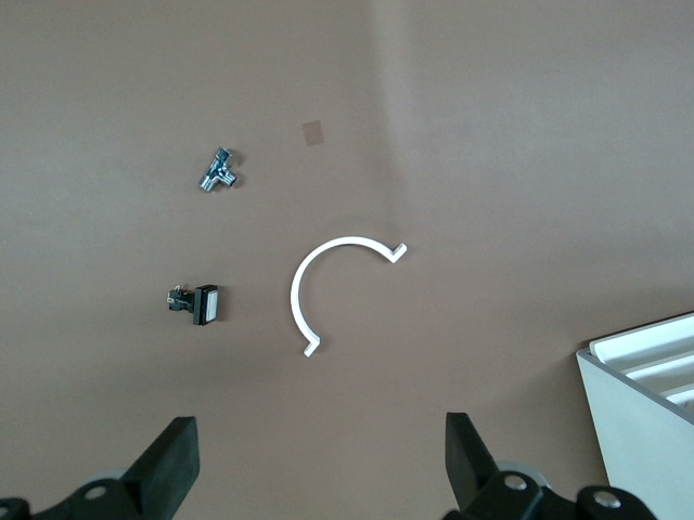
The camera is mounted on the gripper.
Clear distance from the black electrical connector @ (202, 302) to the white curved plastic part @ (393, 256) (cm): 10 cm
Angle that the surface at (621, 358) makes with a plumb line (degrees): 85 deg
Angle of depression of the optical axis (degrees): 83 deg
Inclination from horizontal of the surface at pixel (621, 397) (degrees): 86 deg
